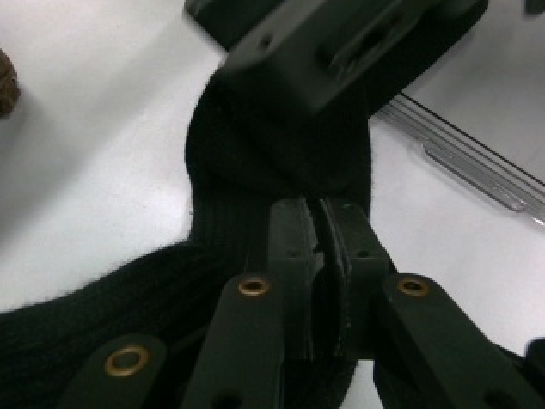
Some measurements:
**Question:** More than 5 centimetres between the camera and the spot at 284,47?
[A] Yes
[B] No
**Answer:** A

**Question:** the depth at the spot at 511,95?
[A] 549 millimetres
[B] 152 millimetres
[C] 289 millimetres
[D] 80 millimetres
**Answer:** B

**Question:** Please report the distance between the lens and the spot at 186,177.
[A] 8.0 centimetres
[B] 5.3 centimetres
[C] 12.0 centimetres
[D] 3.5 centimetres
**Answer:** C

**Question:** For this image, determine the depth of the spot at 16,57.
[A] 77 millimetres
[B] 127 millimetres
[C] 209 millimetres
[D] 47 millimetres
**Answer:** B

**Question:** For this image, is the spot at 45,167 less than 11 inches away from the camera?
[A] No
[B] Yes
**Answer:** B

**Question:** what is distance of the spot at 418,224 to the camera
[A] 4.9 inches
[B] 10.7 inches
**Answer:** A

